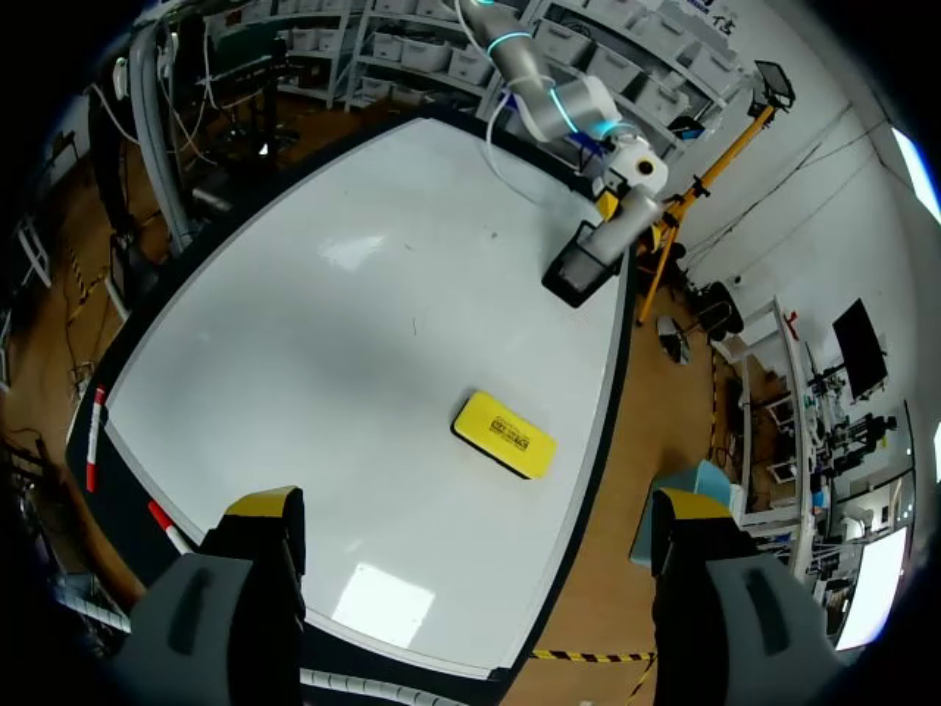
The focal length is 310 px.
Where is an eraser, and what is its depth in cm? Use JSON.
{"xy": [503, 436], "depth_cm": 31.5}
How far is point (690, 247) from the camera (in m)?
2.053
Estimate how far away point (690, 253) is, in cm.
209.1
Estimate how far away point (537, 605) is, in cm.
26.6
